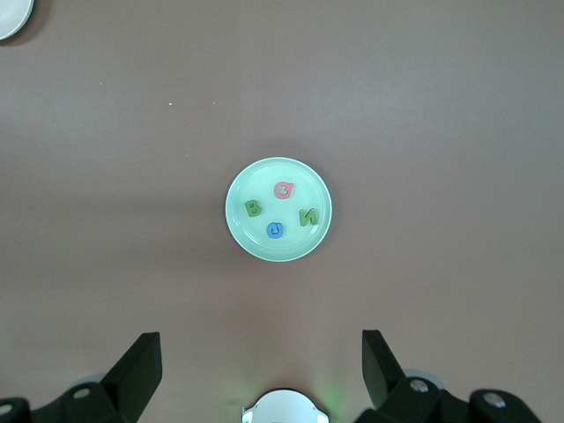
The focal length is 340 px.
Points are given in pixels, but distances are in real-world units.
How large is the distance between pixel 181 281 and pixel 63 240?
0.839 feet

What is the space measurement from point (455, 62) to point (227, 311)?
2.098 ft

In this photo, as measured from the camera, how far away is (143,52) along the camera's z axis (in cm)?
61.4

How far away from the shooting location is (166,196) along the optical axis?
66.5cm

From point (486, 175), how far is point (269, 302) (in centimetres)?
48.6

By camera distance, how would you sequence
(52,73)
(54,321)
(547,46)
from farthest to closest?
(54,321) > (52,73) > (547,46)

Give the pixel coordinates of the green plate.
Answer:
[300, 242]

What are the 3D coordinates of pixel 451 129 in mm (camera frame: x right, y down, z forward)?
(306, -151, 619)

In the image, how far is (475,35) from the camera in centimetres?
58.6

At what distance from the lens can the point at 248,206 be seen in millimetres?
654

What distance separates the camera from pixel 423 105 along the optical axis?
612mm

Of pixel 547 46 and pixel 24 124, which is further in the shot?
pixel 24 124

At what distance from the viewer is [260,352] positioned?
2.373 feet

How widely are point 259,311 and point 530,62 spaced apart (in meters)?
0.68

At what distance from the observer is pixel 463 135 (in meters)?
0.62

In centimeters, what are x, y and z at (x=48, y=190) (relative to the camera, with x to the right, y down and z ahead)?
(-46.8, -4.4, 67.2)

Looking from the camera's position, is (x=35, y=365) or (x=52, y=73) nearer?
(x=52, y=73)

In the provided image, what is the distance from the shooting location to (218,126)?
24.99 inches
